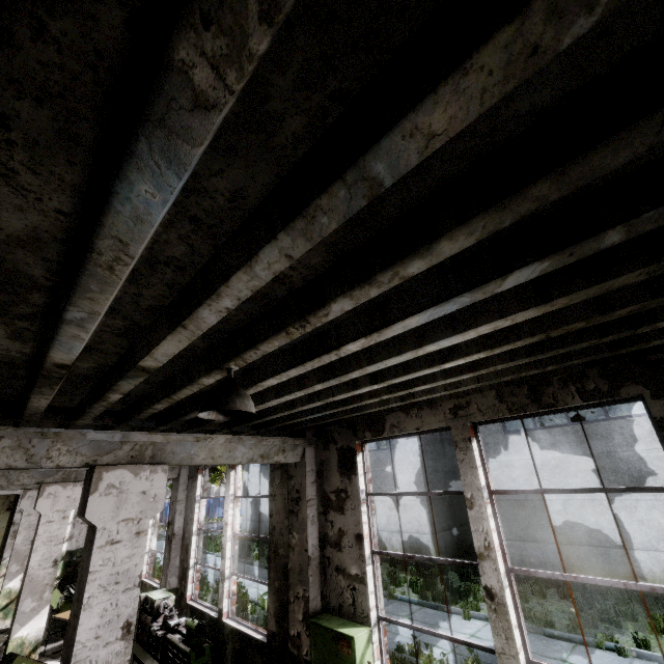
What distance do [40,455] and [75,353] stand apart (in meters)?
2.45

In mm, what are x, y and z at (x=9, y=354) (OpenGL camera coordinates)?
(-2511, -174, -2588)

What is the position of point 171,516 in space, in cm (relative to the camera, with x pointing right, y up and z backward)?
(-467, -536, -967)

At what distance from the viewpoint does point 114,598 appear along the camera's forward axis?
3650 millimetres

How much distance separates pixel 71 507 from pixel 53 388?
746 cm

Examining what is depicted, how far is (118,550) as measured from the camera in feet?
12.5

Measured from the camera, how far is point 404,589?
10945 mm

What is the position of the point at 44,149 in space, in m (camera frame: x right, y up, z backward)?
(-0.94, 0.60, -1.08)

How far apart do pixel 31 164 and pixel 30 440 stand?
382 cm

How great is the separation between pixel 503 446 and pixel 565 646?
20.7ft

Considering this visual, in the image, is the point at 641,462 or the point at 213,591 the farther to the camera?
the point at 213,591

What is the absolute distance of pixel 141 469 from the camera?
4.22 metres

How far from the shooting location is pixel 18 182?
1188mm

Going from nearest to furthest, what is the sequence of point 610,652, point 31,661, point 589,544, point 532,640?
point 31,661 < point 610,652 < point 532,640 < point 589,544

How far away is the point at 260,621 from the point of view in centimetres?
979

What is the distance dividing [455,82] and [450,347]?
2318mm

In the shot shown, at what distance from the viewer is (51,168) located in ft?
3.76

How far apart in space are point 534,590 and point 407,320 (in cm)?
1298

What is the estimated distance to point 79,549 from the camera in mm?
16719

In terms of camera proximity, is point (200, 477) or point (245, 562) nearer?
point (200, 477)

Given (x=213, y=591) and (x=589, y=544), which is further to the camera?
(x=213, y=591)

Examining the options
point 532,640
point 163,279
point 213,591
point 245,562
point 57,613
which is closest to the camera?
point 163,279

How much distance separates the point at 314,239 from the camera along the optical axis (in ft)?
4.33
